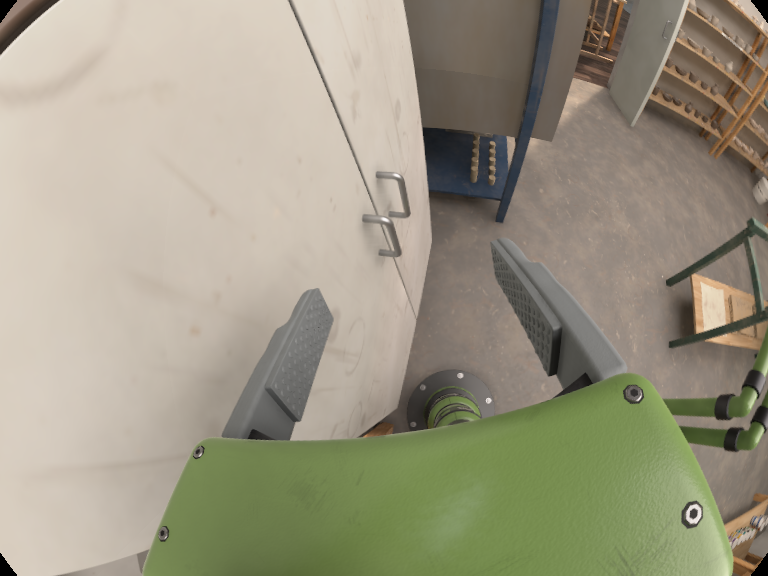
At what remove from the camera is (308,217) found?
0.258 m

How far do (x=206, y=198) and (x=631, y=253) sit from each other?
2008mm

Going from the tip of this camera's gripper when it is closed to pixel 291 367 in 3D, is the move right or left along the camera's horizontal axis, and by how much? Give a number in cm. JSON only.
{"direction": "left", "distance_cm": 4.8}

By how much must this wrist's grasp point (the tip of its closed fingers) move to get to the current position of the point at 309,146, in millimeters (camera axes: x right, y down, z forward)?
(-81, -127, 85)

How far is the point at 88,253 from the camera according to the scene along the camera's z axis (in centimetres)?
7.2

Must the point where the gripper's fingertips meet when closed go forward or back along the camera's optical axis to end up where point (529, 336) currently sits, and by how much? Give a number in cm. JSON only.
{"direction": "back", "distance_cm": 5.2}

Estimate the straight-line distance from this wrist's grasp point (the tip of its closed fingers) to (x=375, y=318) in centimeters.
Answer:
42.5

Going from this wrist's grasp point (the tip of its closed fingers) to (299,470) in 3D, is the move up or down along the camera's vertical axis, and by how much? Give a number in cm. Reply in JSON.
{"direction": "down", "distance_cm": 3.8}

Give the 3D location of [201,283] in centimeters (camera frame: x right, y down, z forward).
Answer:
(-11.1, -0.3, 14.6)

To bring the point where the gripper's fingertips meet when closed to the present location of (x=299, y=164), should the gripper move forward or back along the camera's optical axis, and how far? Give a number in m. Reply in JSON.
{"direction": "forward", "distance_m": 0.078}

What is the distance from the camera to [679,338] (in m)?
1.033

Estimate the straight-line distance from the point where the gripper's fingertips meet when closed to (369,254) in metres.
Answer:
0.321

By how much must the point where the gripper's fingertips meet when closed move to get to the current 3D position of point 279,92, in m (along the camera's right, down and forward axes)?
(-0.092, -0.147, 0.024)

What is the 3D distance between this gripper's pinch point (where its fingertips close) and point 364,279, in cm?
31.4

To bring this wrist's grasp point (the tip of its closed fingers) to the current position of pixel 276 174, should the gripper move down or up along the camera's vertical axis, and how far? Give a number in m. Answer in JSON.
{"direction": "up", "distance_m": 0.085}

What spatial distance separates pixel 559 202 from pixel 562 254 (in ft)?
1.201

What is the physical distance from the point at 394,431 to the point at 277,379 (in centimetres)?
134.7

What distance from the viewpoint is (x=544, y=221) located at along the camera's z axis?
4.733ft

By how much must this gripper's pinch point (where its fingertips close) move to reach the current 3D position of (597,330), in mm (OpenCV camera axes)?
(46, 15, -85)

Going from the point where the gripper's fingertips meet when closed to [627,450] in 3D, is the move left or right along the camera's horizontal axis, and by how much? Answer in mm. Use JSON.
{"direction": "right", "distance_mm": 25}
